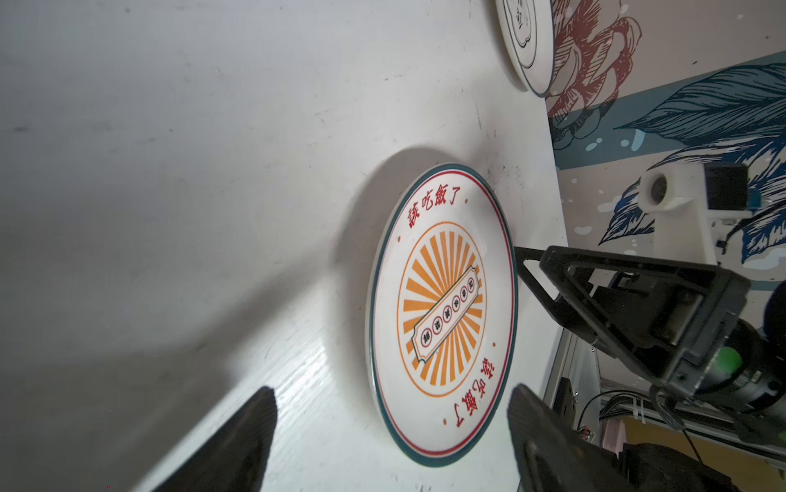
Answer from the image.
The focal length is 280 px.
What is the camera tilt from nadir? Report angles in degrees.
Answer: about 46 degrees
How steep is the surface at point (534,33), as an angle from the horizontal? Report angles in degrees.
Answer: about 8 degrees
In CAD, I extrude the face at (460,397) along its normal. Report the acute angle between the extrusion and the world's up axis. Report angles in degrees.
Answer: about 18 degrees
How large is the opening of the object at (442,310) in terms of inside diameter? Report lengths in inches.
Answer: about 6.5 inches
